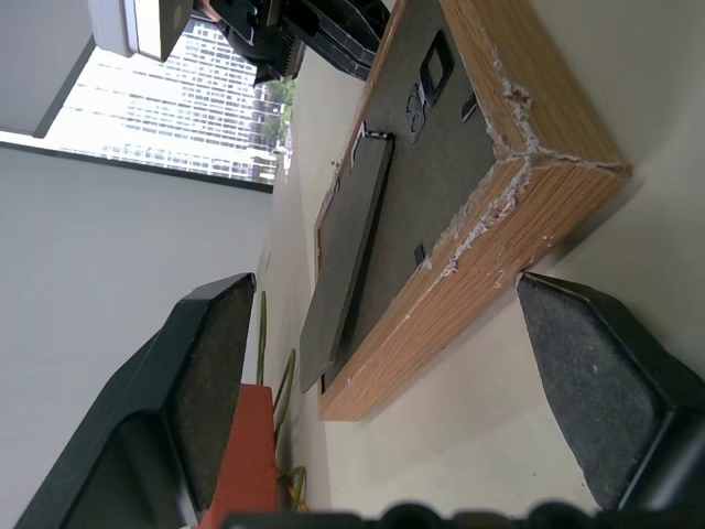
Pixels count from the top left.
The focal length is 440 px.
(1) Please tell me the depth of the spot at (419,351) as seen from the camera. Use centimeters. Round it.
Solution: 14 cm.
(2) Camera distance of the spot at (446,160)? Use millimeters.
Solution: 105 mm.
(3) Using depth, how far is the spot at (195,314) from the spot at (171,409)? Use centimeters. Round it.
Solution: 2 cm.
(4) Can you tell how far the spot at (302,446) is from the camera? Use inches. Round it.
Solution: 12 in.
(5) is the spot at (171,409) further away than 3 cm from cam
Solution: Yes.
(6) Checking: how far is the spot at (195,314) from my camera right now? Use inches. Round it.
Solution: 3 in.
